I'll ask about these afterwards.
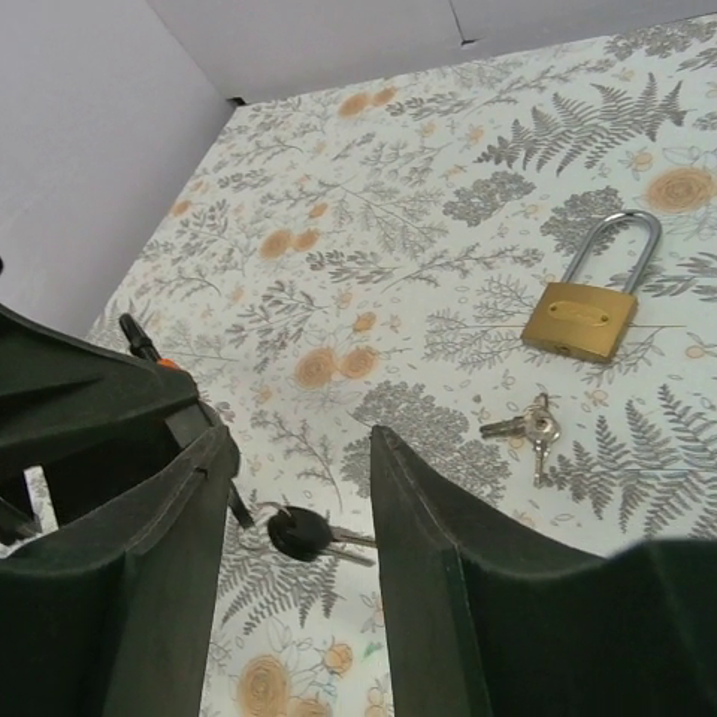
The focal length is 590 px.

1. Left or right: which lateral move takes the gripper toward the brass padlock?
right
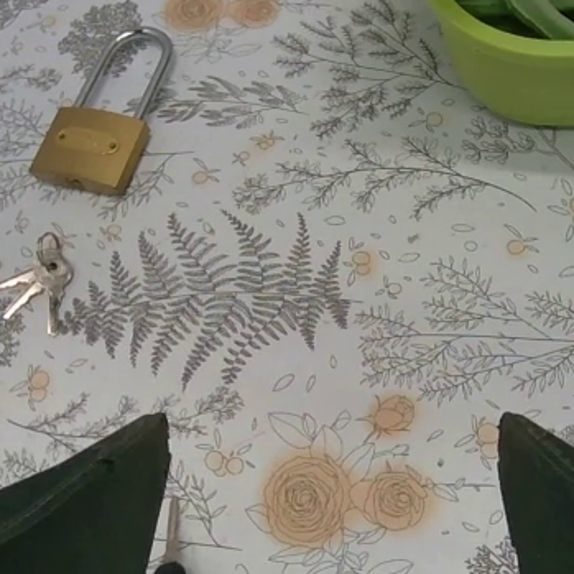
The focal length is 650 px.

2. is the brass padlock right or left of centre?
left
